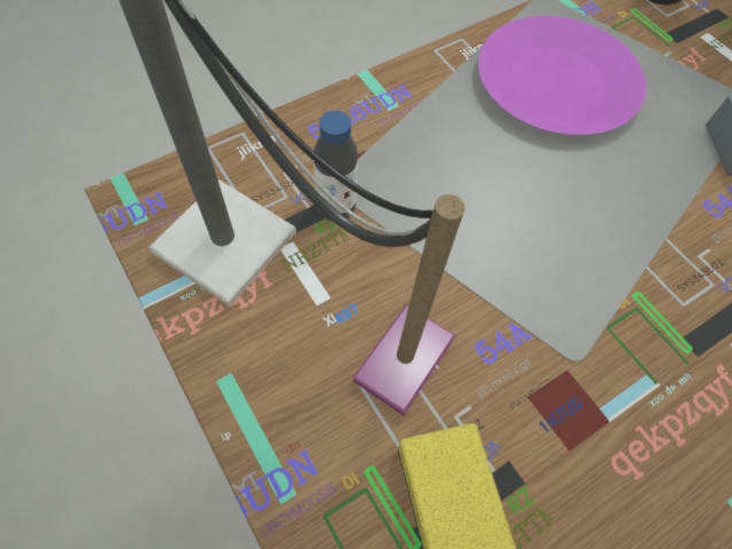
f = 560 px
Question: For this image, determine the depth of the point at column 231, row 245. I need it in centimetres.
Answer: Approx. 59.3 centimeters

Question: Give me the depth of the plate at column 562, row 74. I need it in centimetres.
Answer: Approx. 74.9 centimeters

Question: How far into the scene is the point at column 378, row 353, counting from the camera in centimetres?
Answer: Approx. 54.2 centimeters

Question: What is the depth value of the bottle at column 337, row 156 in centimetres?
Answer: Approx. 53.8 centimeters

